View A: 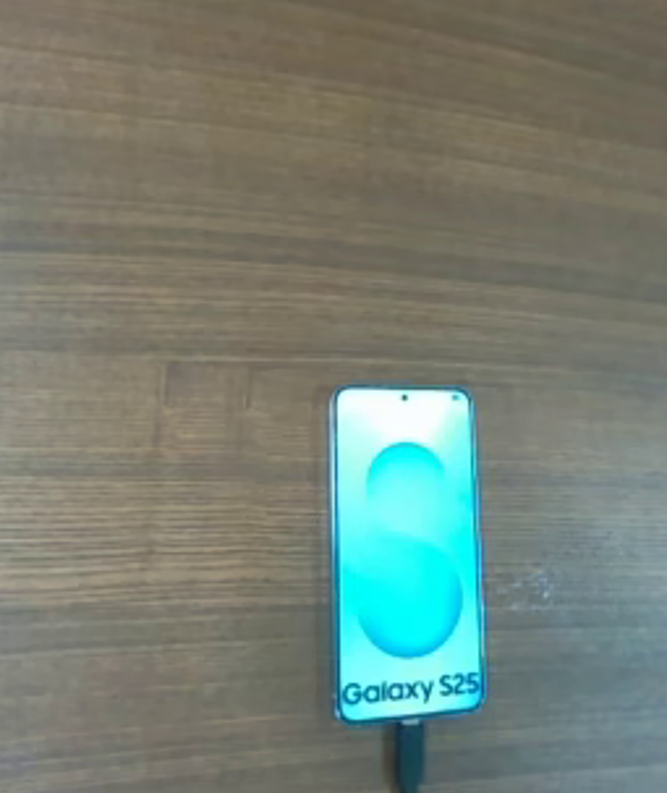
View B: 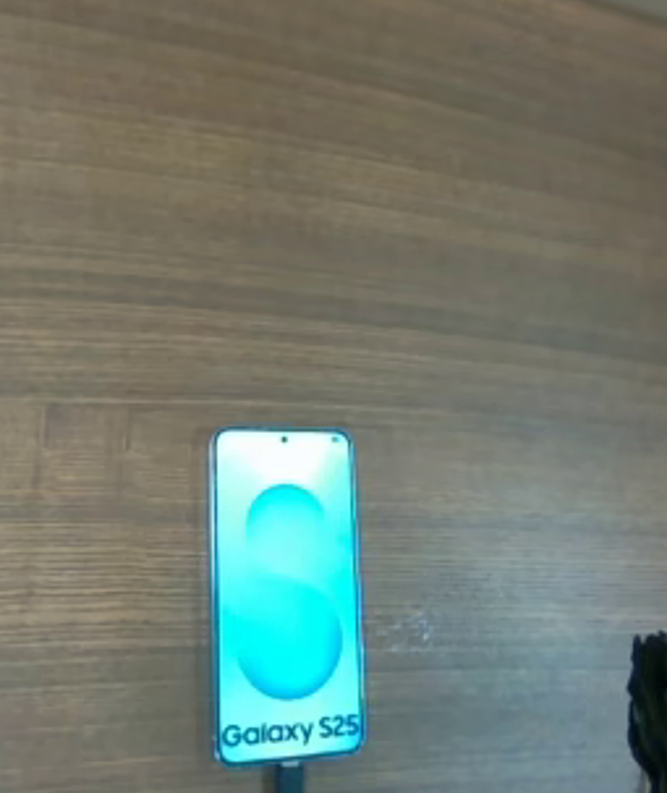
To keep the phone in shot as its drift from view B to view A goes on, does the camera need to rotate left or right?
right
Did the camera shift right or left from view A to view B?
right
